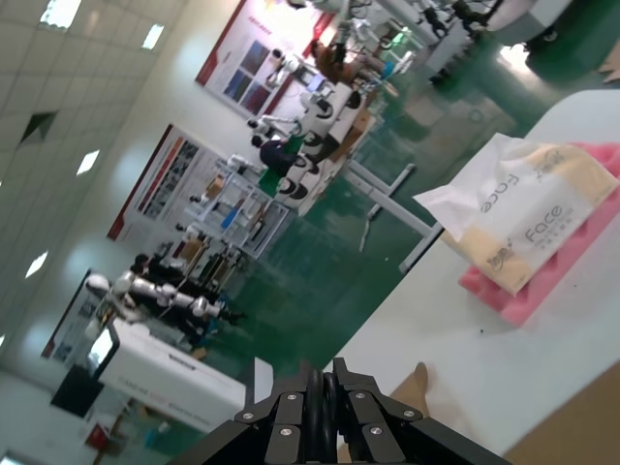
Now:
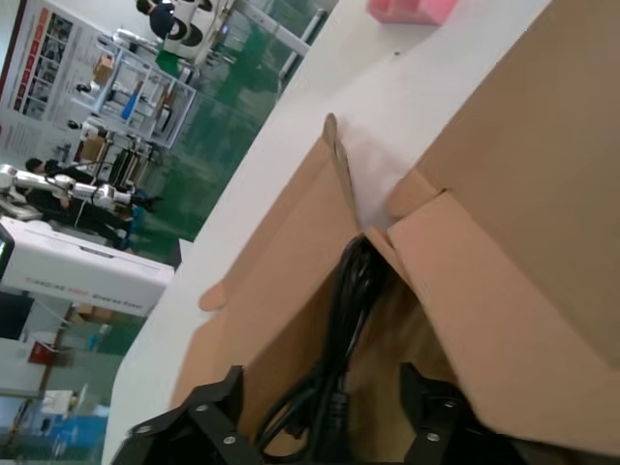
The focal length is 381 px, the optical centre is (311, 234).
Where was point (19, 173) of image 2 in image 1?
[136, 281]
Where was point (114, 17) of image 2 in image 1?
[231, 146]
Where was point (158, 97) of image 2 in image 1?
[254, 211]
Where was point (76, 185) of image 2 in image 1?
[177, 295]
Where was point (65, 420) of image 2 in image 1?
out of view
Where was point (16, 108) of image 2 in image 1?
[140, 209]
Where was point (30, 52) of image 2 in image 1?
[161, 168]
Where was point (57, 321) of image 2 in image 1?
[121, 405]
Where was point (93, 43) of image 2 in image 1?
[211, 164]
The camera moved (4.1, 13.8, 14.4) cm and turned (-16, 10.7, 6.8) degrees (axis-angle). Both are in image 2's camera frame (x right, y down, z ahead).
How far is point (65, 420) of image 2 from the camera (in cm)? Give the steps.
In image 1: out of view, so can't triangulate
Estimated depth ≈ 497.1 cm
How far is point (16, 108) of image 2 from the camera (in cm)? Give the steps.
In image 1: (140, 209)
Lens distortion: small
Corrected for the turn = (140, 209) rotated by (16, -10.7, -6.8) degrees = (23, 117)
Parallax in y = 117 − 108 = 9 px, too small to triangulate
Estimated depth ≈ 554.1 cm
